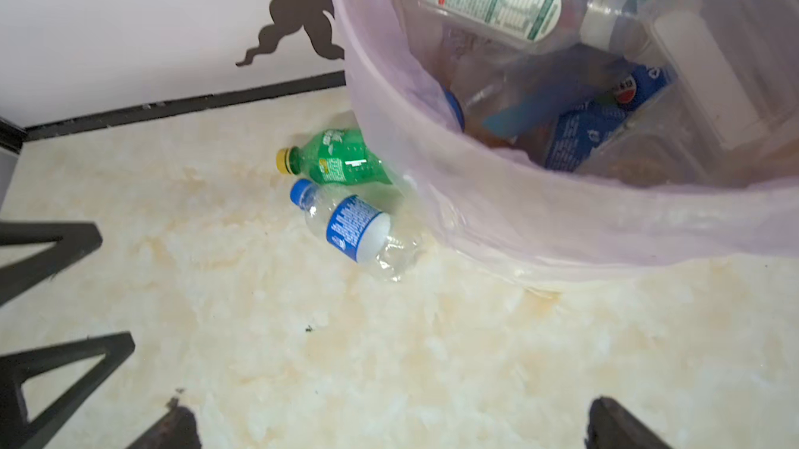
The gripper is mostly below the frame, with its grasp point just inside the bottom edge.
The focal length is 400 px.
The left/right gap between the gripper fingers and the pale pink bag near (517, 220) measures 5 cm to the right.
Ignoring sideways offset, the pale pink bag near (517, 220) is ahead of the fingertips along the approach axis by 6 cm.
